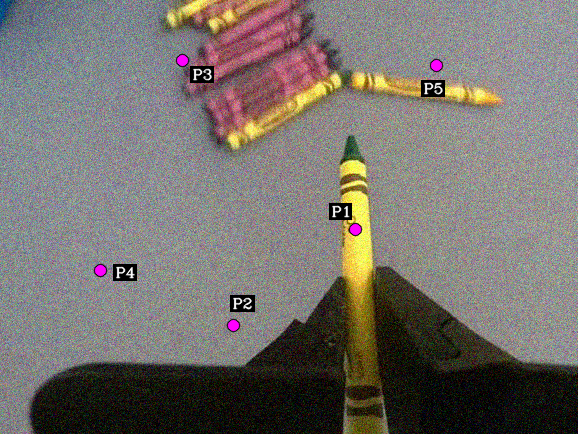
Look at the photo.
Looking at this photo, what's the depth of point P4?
approximately 0.188 m

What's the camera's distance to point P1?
approximately 0.102 m

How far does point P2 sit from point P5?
approximately 0.198 m

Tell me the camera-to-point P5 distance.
approximately 0.242 m

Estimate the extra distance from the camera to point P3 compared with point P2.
approximately 0.057 m

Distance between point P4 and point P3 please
approximately 0.131 m

